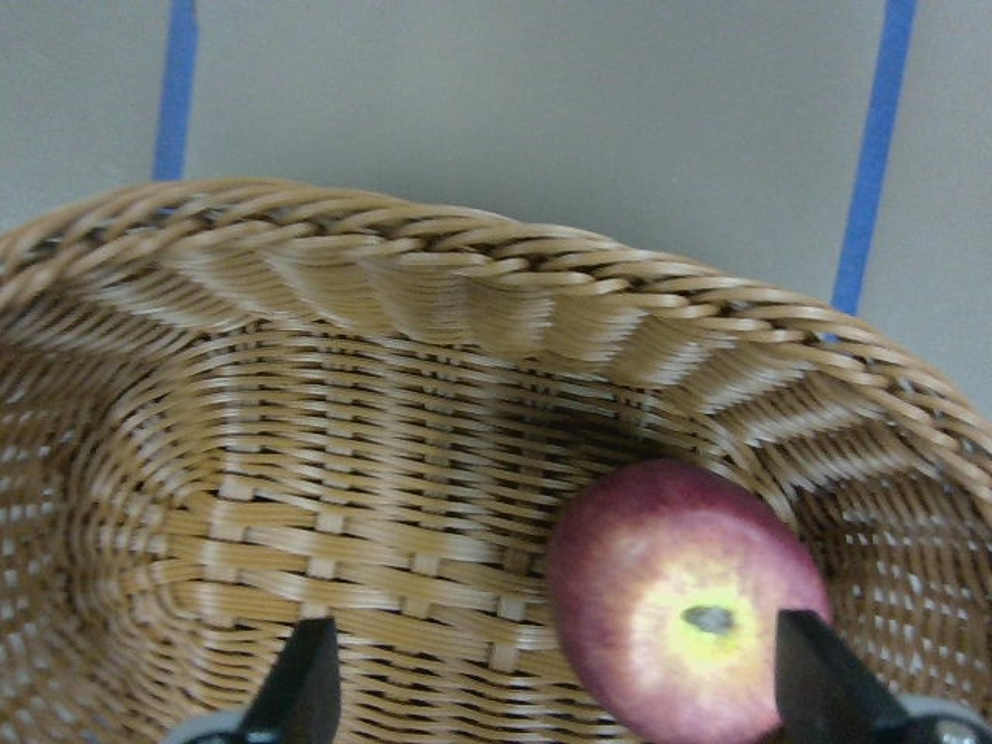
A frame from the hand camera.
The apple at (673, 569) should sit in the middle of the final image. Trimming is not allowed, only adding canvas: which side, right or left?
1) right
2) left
1
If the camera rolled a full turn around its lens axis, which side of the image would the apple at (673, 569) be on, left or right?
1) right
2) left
1
